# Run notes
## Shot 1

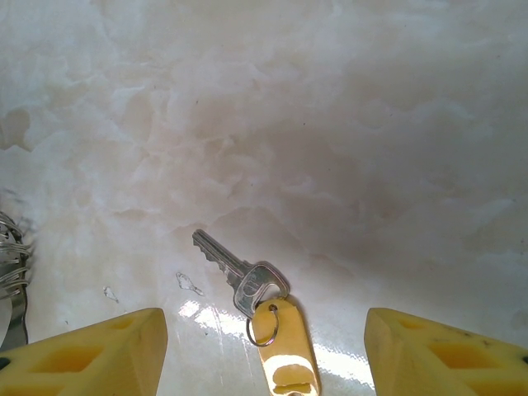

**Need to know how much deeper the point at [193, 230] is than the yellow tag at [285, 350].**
21 mm

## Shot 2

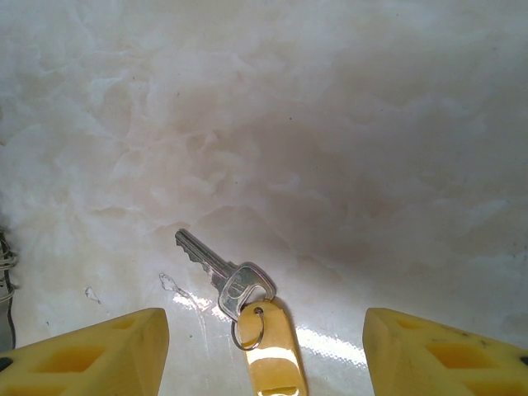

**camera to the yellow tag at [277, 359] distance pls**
131 mm

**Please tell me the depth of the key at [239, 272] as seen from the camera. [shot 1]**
147 mm

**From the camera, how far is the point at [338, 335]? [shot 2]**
126 mm

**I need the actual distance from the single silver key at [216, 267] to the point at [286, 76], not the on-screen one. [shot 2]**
86 mm

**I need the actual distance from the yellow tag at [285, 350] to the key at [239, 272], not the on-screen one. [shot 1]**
38 mm

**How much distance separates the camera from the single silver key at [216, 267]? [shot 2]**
143 mm

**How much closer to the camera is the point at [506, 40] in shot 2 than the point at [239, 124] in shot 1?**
45 mm

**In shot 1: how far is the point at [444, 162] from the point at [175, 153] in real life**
118 mm

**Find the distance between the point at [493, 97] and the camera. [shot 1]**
110 mm

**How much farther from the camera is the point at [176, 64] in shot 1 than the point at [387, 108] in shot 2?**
44 mm

